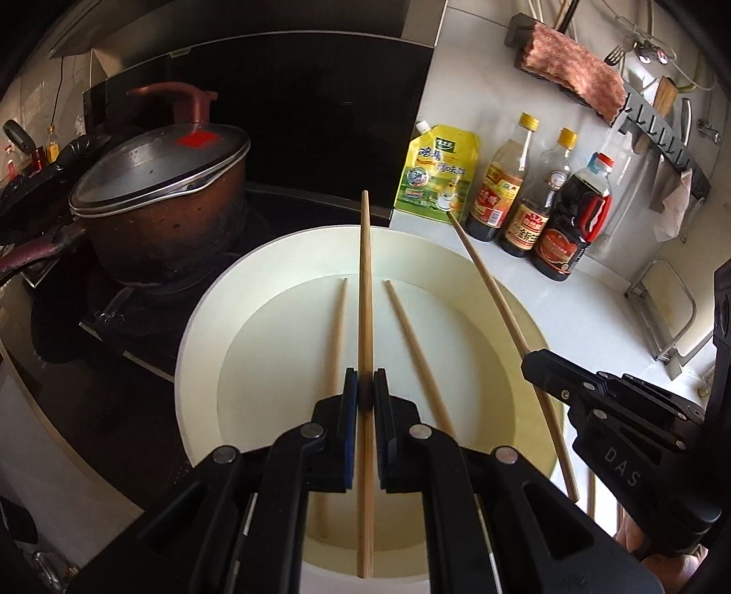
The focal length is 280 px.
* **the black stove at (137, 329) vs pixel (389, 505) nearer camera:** Pixel (389, 505).
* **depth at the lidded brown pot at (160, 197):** 14.6 centimetres.
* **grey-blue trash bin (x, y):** Grey-blue trash bin not visible.
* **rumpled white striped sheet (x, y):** Not in view.
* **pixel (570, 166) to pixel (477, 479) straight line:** 55.9 centimetres.
